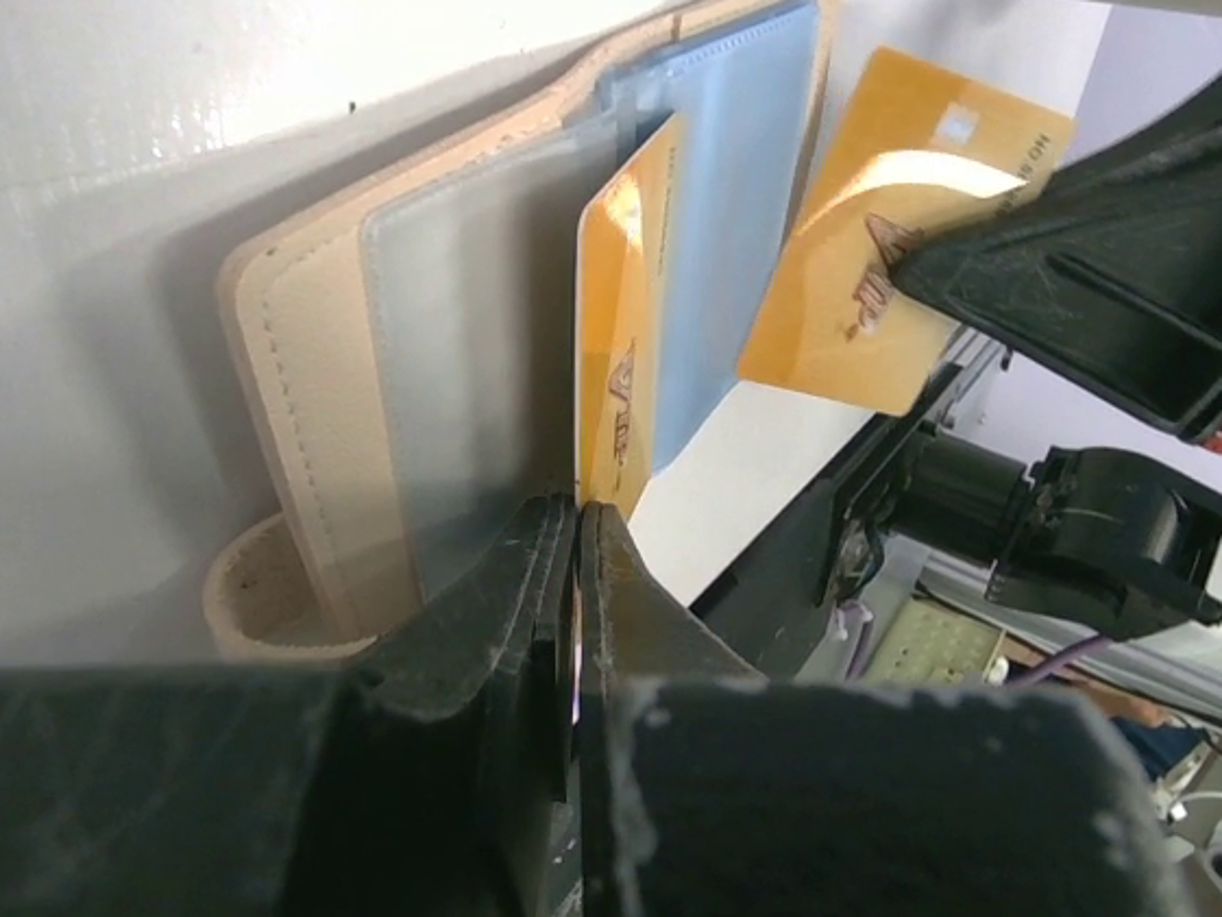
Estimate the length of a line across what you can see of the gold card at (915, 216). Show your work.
Actual span: about 8.5 cm
Opposite edges: (833, 398), (977, 83)
Apparent span = sqrt((977 - 833)^2 + (398 - 83)^2) = 346 px
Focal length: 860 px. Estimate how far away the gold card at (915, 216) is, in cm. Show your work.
Depth = focal length * actual span / apparent span = 860 * 8.5 / 346 = 21.1 cm
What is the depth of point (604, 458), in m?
0.154
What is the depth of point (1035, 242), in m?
0.203
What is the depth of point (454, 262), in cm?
12.3
